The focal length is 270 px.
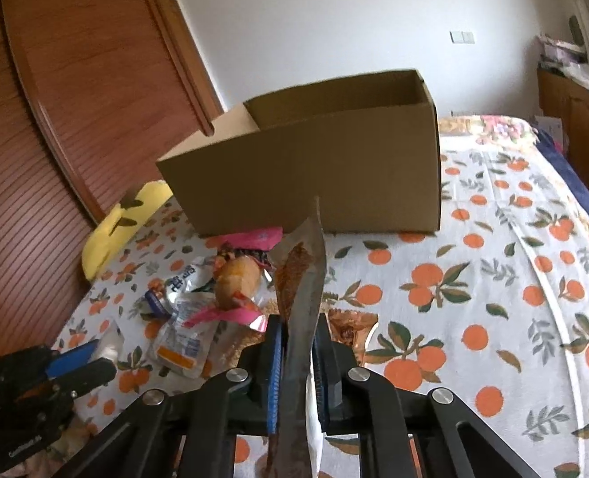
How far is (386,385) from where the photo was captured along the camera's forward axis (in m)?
0.068

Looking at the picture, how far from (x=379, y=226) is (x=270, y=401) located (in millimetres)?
216

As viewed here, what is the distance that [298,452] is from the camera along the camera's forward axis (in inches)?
2.92

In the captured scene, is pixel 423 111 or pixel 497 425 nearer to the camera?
pixel 497 425

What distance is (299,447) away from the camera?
0.075 metres

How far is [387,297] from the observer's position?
203 millimetres

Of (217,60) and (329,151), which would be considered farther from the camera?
(217,60)

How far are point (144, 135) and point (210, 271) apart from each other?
2.836 feet

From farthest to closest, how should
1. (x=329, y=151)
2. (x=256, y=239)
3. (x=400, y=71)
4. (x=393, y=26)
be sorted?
1. (x=393, y=26)
2. (x=400, y=71)
3. (x=256, y=239)
4. (x=329, y=151)

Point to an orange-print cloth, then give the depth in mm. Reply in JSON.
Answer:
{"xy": [502, 290], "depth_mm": 166}

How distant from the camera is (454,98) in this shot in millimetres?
1521

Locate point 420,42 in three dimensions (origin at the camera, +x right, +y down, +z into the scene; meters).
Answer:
(0.840, -1.344, 1.346)

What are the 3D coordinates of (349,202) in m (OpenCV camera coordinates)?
(0.051, -0.034, 0.249)

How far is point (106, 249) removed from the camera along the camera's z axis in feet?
1.918

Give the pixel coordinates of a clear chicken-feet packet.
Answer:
(302, 268)

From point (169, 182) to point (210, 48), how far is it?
217.8 centimetres

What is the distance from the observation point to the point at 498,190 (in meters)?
0.251

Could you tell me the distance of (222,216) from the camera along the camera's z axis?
0.323m

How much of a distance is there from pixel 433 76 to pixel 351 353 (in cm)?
205.6

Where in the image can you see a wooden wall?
[57, 135]
